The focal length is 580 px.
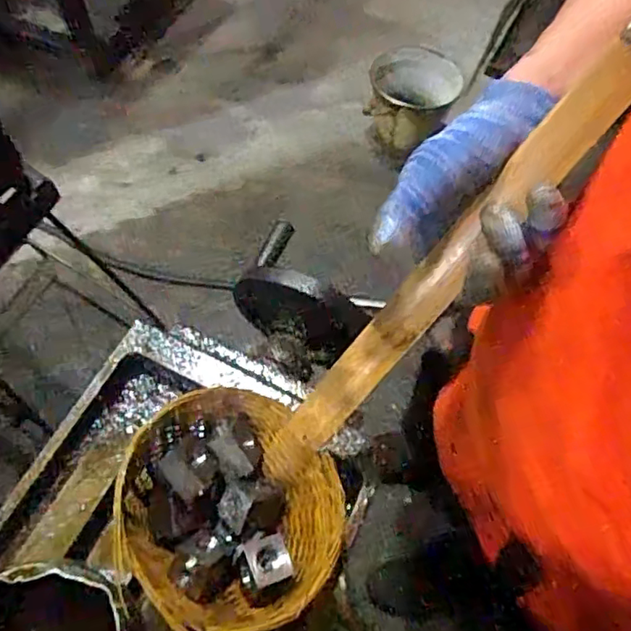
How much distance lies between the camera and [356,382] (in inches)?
14.57

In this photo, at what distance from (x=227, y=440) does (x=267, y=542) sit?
0.226 feet

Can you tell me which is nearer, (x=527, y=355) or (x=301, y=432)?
(x=527, y=355)

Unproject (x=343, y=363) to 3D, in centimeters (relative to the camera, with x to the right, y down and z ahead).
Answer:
(1.8, 3.0, 37.5)

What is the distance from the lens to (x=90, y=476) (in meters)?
0.441

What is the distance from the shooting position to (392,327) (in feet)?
1.172

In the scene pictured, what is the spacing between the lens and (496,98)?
1.037 feet

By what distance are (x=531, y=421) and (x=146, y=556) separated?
0.826 ft

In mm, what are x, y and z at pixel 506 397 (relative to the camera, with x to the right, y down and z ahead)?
(115, 49, 358)

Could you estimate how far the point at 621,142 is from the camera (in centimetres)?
28.9

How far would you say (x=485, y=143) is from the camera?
304mm

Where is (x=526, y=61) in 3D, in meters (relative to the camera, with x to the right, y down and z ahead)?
(0.125, -0.150, 0.335)

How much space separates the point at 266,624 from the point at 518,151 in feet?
0.962

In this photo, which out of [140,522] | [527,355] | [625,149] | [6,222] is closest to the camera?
[625,149]

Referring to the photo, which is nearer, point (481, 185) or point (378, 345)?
point (481, 185)

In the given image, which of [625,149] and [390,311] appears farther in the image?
[390,311]

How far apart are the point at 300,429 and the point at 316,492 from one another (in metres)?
0.042

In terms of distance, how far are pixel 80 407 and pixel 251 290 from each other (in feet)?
2.582

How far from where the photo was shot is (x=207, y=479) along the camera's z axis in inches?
15.31

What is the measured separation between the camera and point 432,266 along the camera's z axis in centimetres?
33.9

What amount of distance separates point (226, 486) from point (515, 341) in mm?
206

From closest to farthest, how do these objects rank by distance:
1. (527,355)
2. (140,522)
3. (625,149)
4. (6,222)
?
(625,149) → (527,355) → (140,522) → (6,222)

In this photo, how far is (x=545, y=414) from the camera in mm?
337
